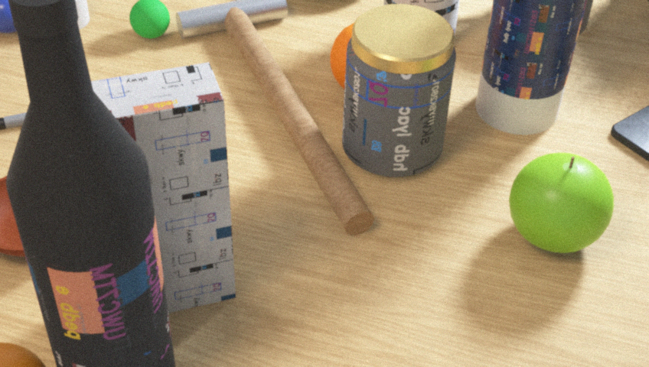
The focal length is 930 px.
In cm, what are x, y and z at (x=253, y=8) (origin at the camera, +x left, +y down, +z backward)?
(7.1, -17.6, -93.8)

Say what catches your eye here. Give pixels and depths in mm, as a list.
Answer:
- ball (149, 18): 905 mm
- hammer (282, 99): 828 mm

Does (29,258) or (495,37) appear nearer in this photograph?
(29,258)

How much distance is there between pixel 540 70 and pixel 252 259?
0.293 meters

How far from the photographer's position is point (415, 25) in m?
0.741

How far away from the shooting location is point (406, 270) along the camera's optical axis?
714 mm

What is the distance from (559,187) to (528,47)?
14.6 cm

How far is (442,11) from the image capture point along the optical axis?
88.8cm

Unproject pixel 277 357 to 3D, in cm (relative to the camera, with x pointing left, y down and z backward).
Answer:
(3.3, 12.2, -65.0)

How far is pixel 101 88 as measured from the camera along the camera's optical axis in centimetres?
56.8

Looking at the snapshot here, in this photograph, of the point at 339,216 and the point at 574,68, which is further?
the point at 574,68

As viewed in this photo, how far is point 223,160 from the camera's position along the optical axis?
59.5 centimetres

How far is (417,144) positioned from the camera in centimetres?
76.2

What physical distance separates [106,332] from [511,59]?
1.385ft

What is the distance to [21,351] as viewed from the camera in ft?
1.913

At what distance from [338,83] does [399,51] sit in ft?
0.585

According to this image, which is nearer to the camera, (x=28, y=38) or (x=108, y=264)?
(x=28, y=38)

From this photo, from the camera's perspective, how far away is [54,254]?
50.1cm
